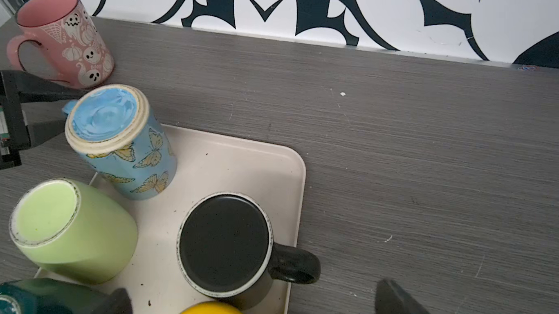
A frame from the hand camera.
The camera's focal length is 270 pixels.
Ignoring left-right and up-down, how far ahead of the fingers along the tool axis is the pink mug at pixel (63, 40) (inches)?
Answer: The gripper's remaining advance to be level with the pink mug at pixel (63, 40) is 13.7 in.
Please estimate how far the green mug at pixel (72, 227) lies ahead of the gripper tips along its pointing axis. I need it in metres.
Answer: The approach-axis offset between the TCP and the green mug at pixel (72, 227) is 0.117 m.
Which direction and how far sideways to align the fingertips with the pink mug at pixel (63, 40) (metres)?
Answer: Lining my fingers up with the pink mug at pixel (63, 40) takes a sideways move of 0.269 m left.
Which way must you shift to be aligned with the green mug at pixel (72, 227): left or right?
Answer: Aligning the TCP with the green mug at pixel (72, 227) requires a shift to the left.
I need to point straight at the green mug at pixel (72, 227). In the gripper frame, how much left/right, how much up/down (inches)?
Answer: The sideways and vertical offset from the gripper's axis to the green mug at pixel (72, 227) is 6.1 in left and 3.3 in down.
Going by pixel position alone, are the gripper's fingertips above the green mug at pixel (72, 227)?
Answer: No.
